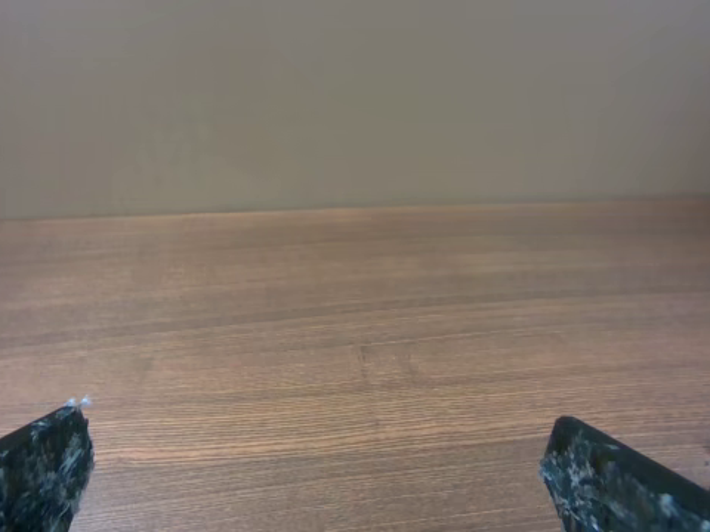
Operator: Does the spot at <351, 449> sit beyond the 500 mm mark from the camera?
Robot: no
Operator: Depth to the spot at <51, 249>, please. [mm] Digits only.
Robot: 509
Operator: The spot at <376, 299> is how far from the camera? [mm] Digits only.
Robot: 452
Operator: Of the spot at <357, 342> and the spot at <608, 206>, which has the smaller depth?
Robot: spot at <357, 342>
